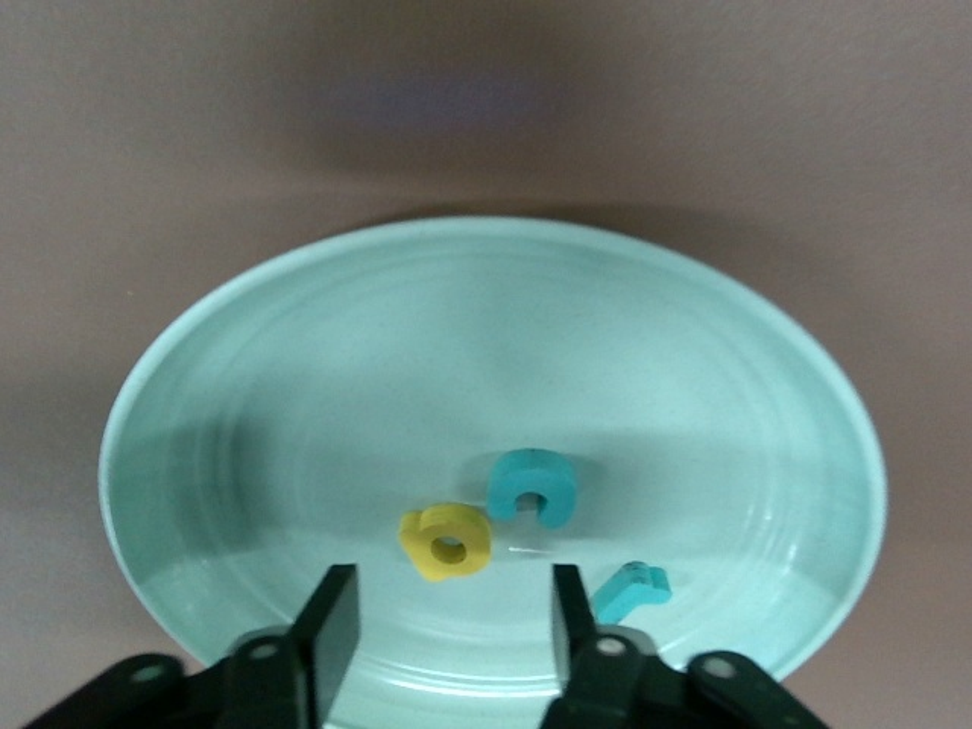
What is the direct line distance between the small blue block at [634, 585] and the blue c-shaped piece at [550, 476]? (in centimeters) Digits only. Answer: 5.2
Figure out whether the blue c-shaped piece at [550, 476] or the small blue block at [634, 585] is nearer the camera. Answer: blue c-shaped piece
